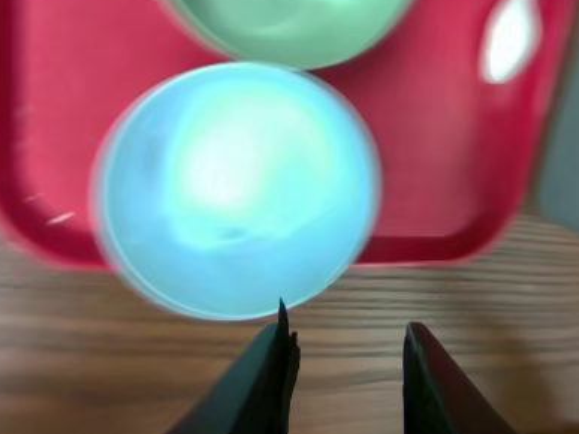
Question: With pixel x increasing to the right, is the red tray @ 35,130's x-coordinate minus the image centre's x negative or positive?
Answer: negative

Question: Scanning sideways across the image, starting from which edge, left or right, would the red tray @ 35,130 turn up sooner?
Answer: left

